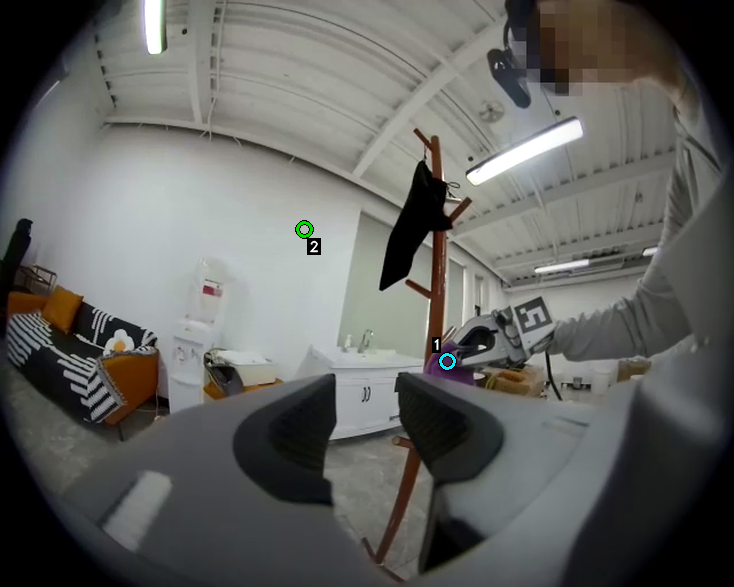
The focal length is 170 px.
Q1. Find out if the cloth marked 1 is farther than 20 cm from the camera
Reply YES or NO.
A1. YES

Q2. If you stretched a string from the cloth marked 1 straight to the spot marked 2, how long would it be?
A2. 171.6 cm

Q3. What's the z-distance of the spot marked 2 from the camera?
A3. 160.5 cm

